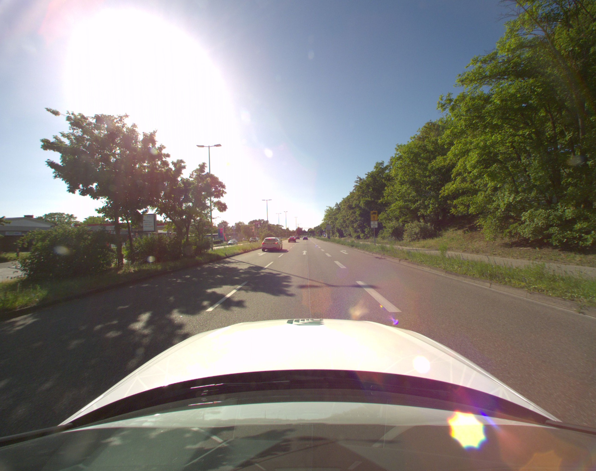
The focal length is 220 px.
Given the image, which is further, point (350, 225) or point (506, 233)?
point (350, 225)

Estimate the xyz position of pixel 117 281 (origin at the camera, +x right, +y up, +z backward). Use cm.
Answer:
(-602, -151, -726)

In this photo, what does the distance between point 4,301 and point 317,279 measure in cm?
773

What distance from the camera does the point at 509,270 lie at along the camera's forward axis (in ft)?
20.6

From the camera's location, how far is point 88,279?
297 inches

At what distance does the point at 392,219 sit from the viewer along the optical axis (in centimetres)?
2632

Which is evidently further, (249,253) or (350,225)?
(350,225)

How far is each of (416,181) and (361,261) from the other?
1331 cm

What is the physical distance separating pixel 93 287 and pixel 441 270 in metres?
11.6

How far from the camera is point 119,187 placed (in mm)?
9248

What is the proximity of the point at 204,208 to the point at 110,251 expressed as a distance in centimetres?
685

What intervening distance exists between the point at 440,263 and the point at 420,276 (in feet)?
7.08

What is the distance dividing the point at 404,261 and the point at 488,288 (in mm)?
5812

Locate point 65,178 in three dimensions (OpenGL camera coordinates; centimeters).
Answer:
(-820, 192, -774)

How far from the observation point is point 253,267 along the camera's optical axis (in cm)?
1133

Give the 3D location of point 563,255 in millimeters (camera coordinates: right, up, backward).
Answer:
(10358, -825, -8835)

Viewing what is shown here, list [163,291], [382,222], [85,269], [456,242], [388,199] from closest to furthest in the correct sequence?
[163,291], [85,269], [456,242], [388,199], [382,222]

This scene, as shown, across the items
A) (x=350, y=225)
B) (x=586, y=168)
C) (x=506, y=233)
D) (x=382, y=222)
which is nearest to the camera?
(x=586, y=168)

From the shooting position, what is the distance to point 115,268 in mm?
9295

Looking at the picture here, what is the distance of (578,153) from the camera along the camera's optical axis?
9065 mm

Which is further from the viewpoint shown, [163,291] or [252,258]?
[252,258]

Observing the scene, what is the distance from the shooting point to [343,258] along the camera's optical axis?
14.6 meters

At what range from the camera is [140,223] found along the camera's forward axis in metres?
11.5
